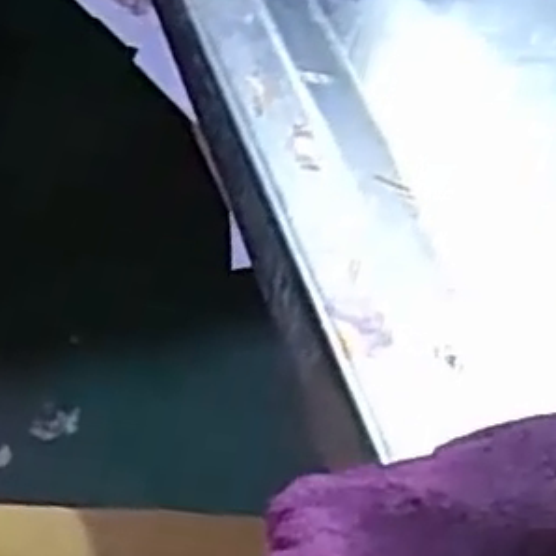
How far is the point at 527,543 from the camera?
0.811 ft

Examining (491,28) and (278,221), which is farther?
(491,28)

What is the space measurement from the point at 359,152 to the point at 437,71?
0.161 feet

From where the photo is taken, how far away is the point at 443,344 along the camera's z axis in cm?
33.8

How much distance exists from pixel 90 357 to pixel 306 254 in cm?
95.9

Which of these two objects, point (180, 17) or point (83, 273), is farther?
point (83, 273)

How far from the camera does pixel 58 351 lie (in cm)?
128.7

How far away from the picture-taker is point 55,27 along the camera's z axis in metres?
1.119

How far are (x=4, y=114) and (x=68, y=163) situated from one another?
78mm

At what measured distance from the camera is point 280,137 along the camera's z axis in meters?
0.382

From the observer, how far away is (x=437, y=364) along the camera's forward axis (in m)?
0.335

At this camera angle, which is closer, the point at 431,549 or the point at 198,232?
the point at 431,549

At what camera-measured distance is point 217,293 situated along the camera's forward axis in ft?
4.212

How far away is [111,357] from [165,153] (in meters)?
0.221

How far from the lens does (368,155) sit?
1.257 ft

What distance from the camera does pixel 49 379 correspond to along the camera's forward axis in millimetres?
1294

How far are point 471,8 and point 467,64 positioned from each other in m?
0.032

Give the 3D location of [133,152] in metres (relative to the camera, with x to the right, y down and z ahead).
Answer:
(-0.142, -0.123, 1.212)

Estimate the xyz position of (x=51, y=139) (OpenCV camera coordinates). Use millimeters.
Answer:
(-222, -136, 1206)

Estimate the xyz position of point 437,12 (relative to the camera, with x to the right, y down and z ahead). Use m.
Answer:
(0.056, -0.093, 0.435)

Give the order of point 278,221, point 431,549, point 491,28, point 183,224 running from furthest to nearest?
point 183,224 > point 491,28 > point 278,221 > point 431,549

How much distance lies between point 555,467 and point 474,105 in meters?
0.171

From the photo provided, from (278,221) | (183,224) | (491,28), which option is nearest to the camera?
(278,221)
